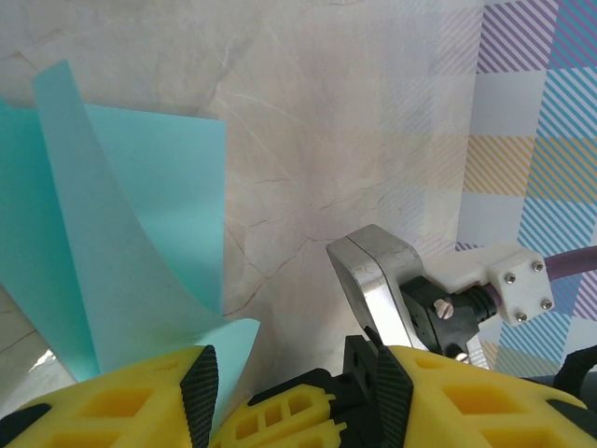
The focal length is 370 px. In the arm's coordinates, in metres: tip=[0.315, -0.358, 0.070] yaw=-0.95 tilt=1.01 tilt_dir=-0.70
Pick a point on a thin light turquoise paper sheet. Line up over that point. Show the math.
Thin light turquoise paper sheet: pixel (159, 187)
Going straight down, the gripper lands at: (228, 338)
Gap right in the picture: about 0.002 m
Gap up in the picture: about 0.042 m
Picture right, in the arm's axes = (cos(yaw), sin(yaw)) = (cos(-0.95), sin(-0.95)) = (0.582, -0.813)
Picture up, in the arm's axes = (-sin(yaw), cos(yaw)) = (0.813, 0.582)
Move = gap right * picture right + gap up * picture up = 0.002 * (0.582, -0.813) + 0.042 * (0.813, 0.582) = (0.035, 0.023) m
New position = tip + move = (0.315, -0.358) + (0.035, 0.023) = (0.350, -0.335) m
Distance to move = sqrt(0.035^2 + 0.023^2) = 0.042 m
Already lined up (within 0.02 m)? 0.042 >= 0.02, so no
